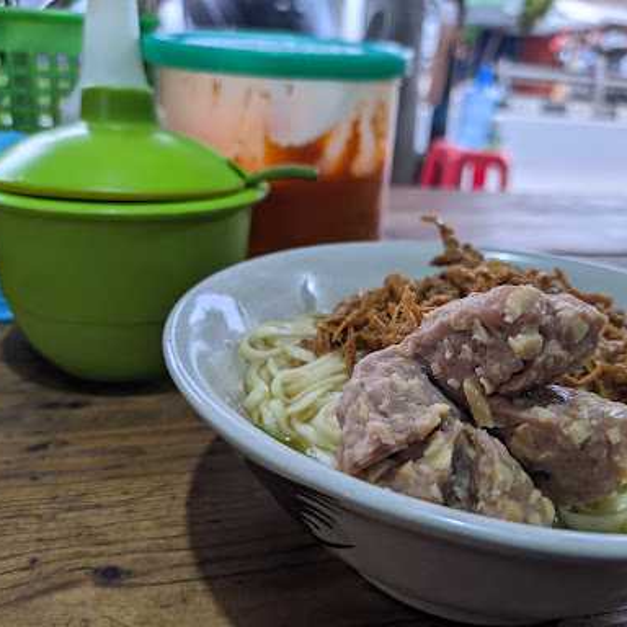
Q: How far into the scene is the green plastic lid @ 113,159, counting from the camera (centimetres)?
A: 41.1
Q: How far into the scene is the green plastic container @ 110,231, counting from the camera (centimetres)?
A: 40.4
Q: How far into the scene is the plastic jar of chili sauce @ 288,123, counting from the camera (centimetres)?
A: 51.0
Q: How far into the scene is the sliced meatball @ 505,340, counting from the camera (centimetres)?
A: 31.9
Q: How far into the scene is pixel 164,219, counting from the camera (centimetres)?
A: 40.6
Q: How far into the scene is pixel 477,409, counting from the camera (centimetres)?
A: 32.2
